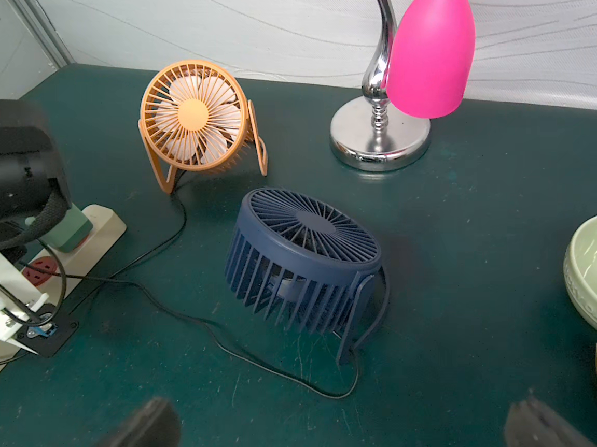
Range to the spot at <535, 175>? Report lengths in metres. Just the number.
0.420
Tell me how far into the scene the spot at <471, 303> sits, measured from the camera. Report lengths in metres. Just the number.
0.334
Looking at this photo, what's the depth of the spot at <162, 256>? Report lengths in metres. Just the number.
0.440
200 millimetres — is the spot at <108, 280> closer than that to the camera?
no
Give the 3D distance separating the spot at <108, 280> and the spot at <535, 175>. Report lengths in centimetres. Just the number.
53.5
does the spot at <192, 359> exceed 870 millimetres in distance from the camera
no
